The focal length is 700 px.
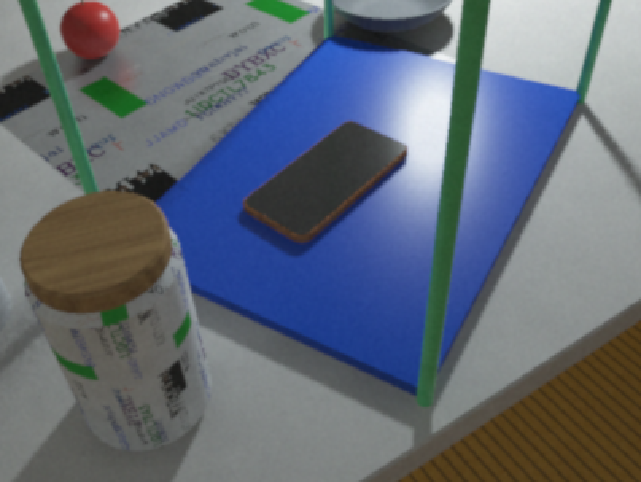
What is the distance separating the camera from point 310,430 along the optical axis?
43.6 centimetres

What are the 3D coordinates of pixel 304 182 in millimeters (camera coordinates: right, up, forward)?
(-13, 48, 568)

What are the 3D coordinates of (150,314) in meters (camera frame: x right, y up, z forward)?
(-0.085, -0.037, 0.346)

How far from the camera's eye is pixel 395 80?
682 millimetres

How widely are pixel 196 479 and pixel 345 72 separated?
1.406 feet

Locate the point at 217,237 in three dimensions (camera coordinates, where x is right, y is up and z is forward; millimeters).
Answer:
(-80, 2, 538)

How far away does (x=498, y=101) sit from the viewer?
65.1 centimetres

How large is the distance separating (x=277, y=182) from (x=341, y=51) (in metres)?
0.22

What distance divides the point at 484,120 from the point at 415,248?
0.17 metres

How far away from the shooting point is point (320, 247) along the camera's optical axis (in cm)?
52.9

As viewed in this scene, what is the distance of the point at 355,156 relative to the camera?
23.20 inches

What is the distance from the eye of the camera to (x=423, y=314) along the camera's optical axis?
0.48 meters

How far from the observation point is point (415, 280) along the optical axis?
0.50 metres

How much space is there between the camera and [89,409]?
0.40 meters

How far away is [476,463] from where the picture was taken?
112.4 centimetres

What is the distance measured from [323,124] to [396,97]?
79 mm

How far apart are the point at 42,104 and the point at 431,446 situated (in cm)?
51.2
